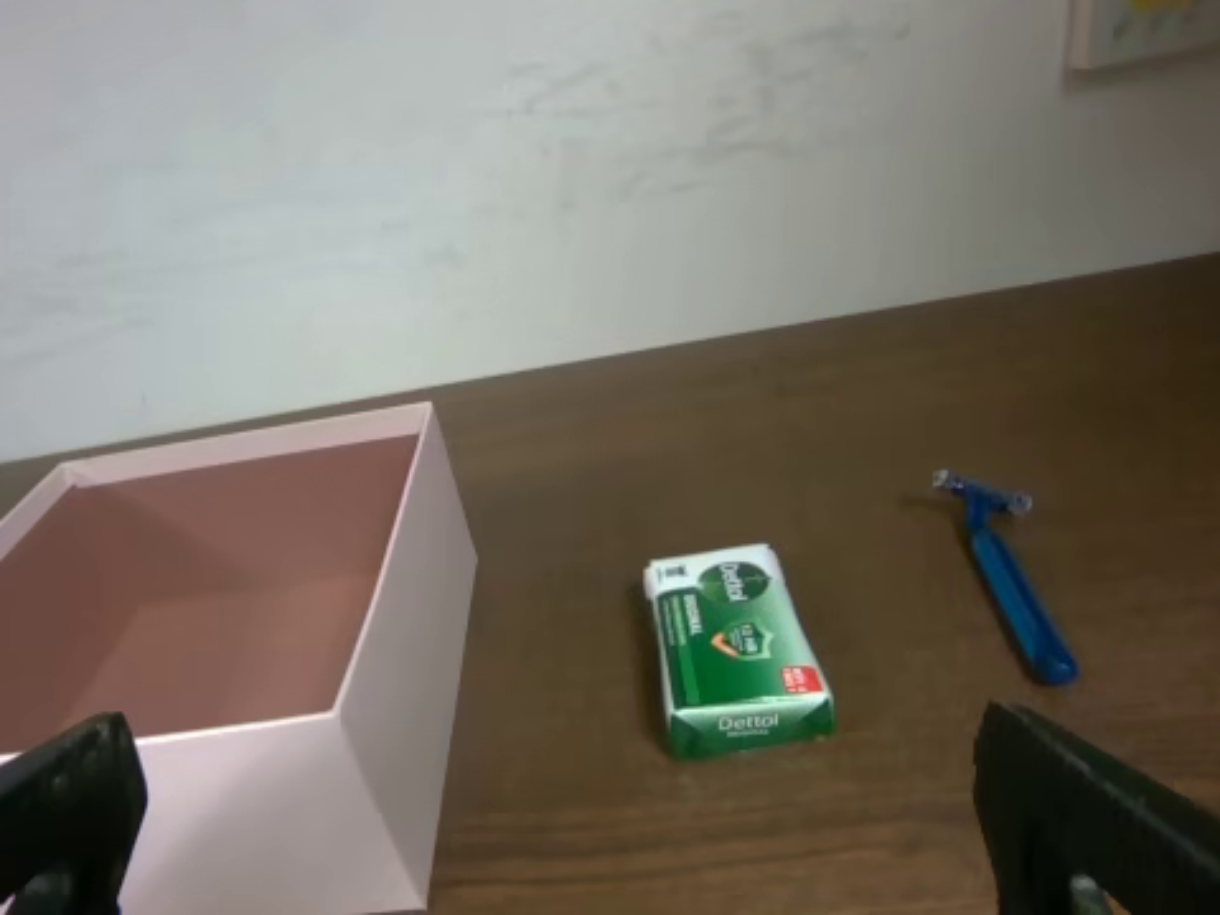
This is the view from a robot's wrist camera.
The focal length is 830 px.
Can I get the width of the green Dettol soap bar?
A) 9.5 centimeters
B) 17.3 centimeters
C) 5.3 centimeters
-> C) 5.3 centimeters
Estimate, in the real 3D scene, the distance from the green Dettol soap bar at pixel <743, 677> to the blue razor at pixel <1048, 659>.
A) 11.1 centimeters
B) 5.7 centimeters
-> A) 11.1 centimeters
